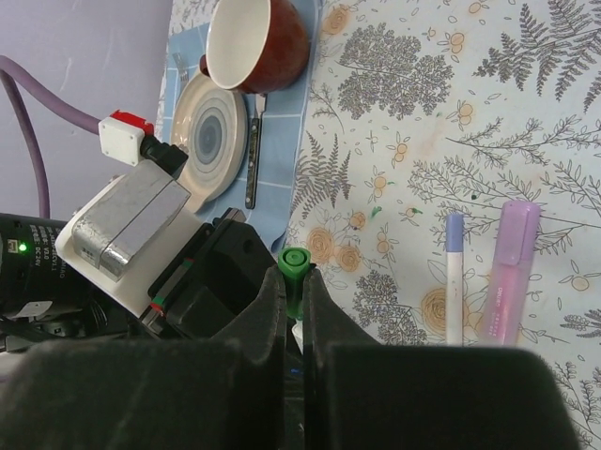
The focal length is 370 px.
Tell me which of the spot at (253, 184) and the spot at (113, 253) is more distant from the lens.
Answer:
the spot at (253, 184)
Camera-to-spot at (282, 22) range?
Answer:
about 349 mm
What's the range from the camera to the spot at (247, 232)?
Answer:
about 193 mm
